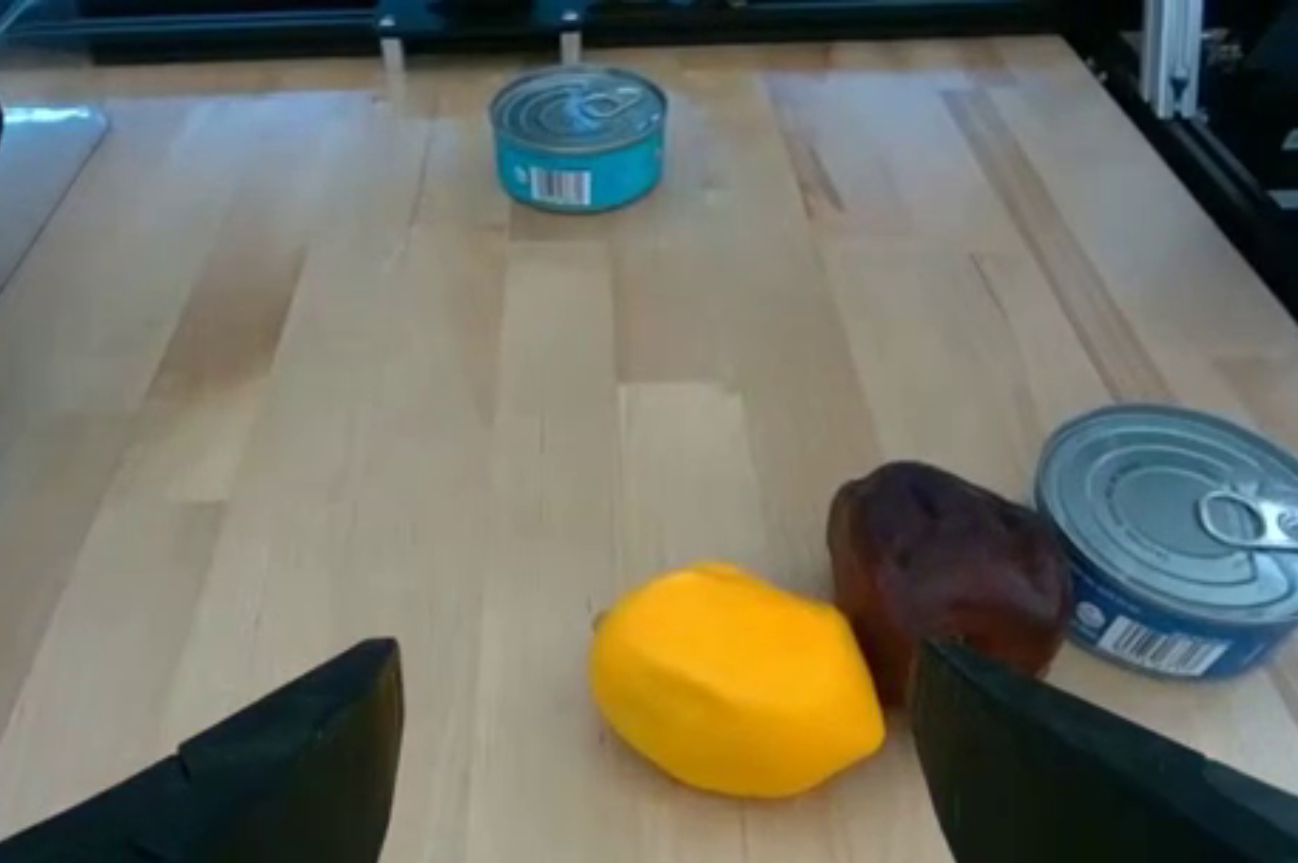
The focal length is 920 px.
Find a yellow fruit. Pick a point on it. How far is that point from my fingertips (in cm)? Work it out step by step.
Where the fingertips would meet: pixel (647, 681), depth ≈ 11.0 cm
Yellow fruit: pixel (734, 691), depth ≈ 23.8 cm
Forward = object depth − fingertip depth = 23.8 − 11.0 = 12.8 cm
Right of the fingertips ≈ 3.5 cm
Down from the fingertips ≈ 2.5 cm
Straight-line distance = √(forward² + right² + down²) = √(12.8² + 3.5² + 2.5²) = 13.5 cm
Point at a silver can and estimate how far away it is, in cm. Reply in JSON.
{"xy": [1208, 529], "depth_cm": 27.1}
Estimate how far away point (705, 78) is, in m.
0.560
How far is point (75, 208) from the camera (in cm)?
46.1
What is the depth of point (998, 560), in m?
0.251
